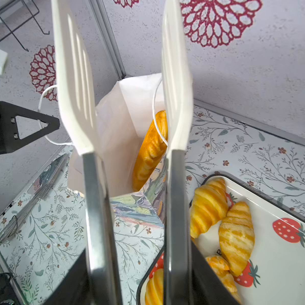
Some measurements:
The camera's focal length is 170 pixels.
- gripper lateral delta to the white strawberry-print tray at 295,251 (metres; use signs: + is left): -0.323
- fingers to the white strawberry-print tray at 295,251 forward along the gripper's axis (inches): 6.4
